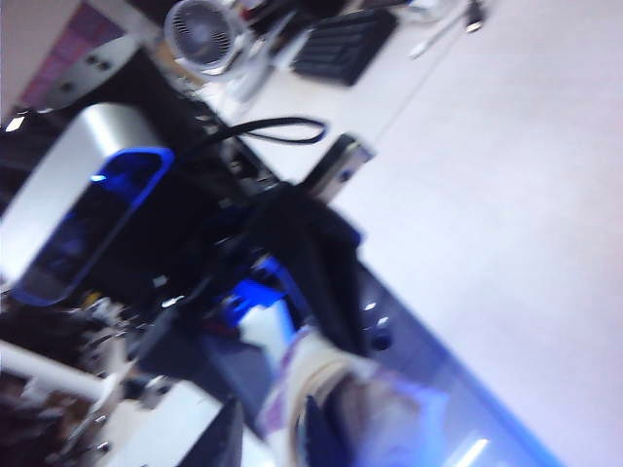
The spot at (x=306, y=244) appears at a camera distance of 17.6 centimeters.
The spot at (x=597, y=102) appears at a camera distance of 33.7 centimeters.
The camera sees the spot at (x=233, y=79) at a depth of 135.0 centimeters.
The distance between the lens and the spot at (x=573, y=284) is 27.6 centimeters.
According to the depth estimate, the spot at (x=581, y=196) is 30.5 centimeters from the camera.
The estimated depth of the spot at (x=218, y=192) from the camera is 20.6 centimeters.
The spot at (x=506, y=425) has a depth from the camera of 26.1 centimeters.
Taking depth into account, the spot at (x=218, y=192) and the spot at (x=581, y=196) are 24.8 centimeters apart.
